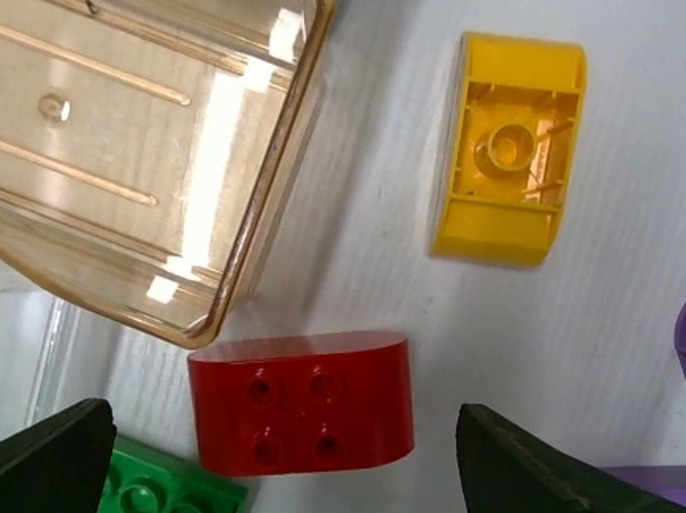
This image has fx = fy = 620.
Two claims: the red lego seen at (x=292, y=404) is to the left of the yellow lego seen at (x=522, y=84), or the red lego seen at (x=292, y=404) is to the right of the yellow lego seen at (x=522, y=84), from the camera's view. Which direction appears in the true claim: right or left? left
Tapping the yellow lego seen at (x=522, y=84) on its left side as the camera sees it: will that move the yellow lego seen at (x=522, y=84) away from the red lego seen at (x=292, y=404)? yes
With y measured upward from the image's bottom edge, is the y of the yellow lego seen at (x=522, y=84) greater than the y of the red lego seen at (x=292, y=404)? yes
